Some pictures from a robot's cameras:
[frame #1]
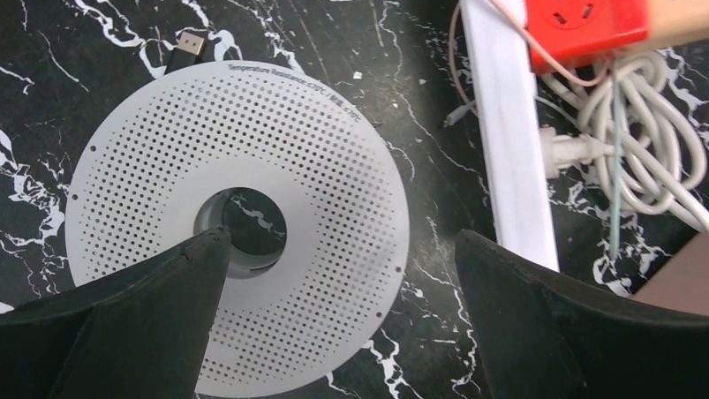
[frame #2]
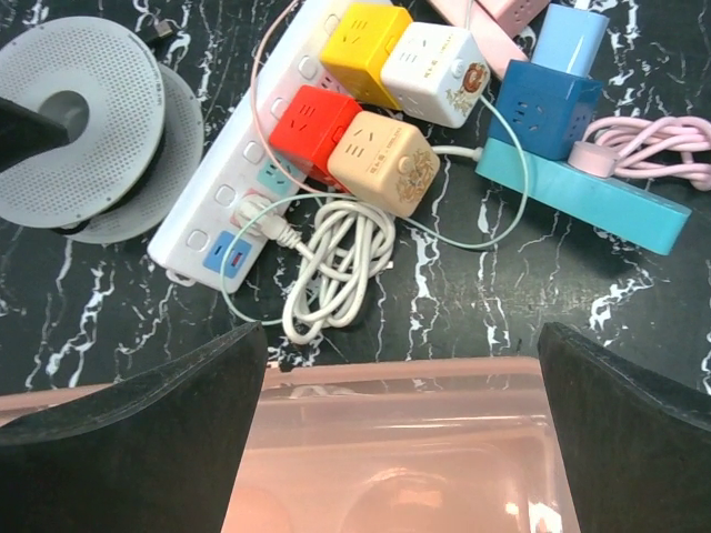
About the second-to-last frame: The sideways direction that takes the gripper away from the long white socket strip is left.
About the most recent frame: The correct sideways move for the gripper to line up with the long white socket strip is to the left.
